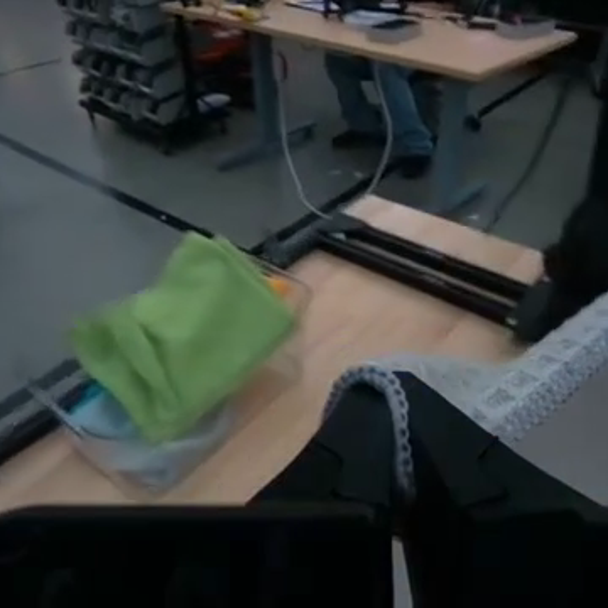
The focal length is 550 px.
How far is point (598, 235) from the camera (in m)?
0.539
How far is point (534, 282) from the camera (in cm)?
71.1
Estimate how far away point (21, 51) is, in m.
4.261
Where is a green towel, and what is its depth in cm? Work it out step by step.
Location: (178, 343)
Opposite edges: (113, 394), (258, 267)
Apparent size = sqrt((258 - 113)**2 + (394 - 267)**2) = 193 px
Real size ~ 18.9 cm
Distance from the camera = focal length * real size / apparent size = 550 * 18.9 / 193 = 53.9 cm
